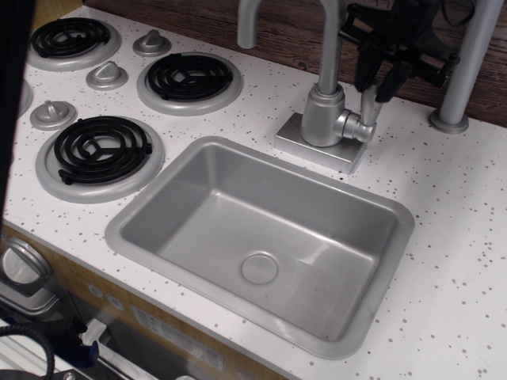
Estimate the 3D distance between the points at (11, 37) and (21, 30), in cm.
0.3
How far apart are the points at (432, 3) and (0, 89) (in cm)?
32.0
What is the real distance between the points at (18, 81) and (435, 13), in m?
0.360
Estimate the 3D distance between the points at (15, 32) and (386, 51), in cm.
34.3
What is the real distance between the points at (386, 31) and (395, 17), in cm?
1.4
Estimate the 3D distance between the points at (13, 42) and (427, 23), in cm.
34.4
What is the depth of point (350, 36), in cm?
42.4
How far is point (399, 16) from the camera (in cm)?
38.0
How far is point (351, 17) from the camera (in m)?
0.414
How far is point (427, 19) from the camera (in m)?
0.376
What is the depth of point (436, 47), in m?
0.393
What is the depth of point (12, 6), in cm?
12.7
